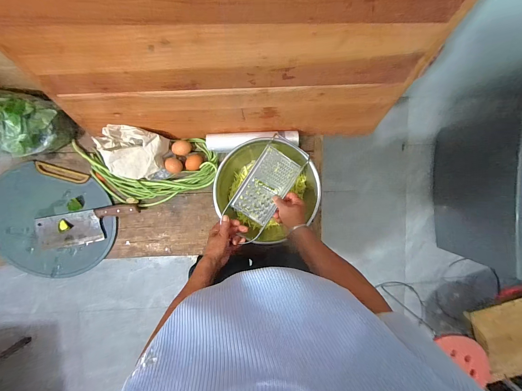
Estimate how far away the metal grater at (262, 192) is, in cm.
63.2
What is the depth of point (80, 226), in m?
0.71
